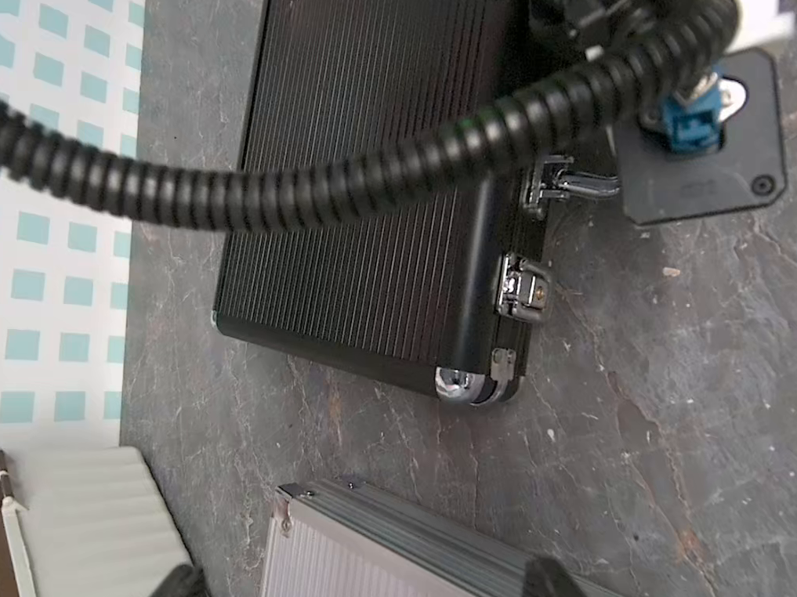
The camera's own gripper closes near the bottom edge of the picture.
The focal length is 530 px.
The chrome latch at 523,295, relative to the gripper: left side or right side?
right
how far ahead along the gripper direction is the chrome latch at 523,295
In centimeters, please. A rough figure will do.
approximately 15 centimetres
